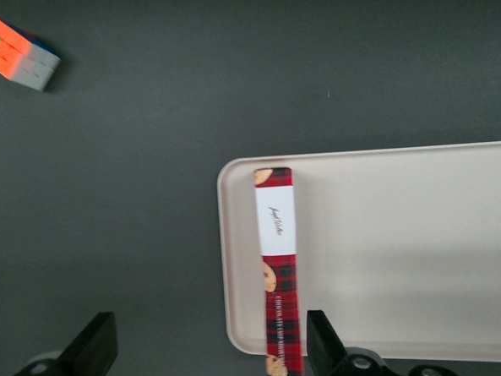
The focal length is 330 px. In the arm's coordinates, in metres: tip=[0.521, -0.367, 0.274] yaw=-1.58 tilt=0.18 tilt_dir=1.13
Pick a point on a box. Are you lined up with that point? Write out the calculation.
Box: at (280, 269)
Going straight down, the gripper lands at: (255, 229)
Error right in the picture ≈ 0.032 m
Error up in the picture ≈ -0.029 m
Picture right, in the arm's axes = (cos(yaw), sin(yaw)) = (cos(-1.58), sin(-1.58)) = (-0.009, -1.000)
Picture up, in the arm's axes = (-sin(yaw), cos(yaw)) = (1.000, -0.009)
Move = error right × picture right + error up × picture up = 0.032 × (-0.009, -1.000) + (-0.029) × (1.000, -0.009) = (-0.029, -0.032) m
Target = tip + move = (0.521, -0.367) + (-0.029, -0.032) = (0.492, -0.399) m
Distance to move = √((-0.029)² + (-0.032)²) = 0.043 m
Lined up (within 0.02 m)? 0.043 ≥ 0.02, so no
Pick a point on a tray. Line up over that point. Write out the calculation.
Tray: at (399, 253)
Going straight down, the gripper lands at: (255, 229)
Error right in the picture ≈ 0.174 m
Error up in the picture ≈ -0.028 m
Picture right, in the arm's axes = (cos(yaw), sin(yaw)) = (cos(-1.58), sin(-1.58)) = (-0.009, -1.000)
Picture up, in the arm's axes = (-sin(yaw), cos(yaw)) = (1.000, -0.009)
Move = error right × picture right + error up × picture up = 0.174 × (-0.009, -1.000) + (-0.028) × (1.000, -0.009) = (-0.030, -0.174) m
Target = tip + move = (0.521, -0.367) + (-0.030, -0.174) = (0.491, -0.541) m
Distance to move = √((-0.030)² + (-0.174)²) = 0.177 m
Lined up already (within 0.02 m)? 0.177 ≥ 0.02, so no
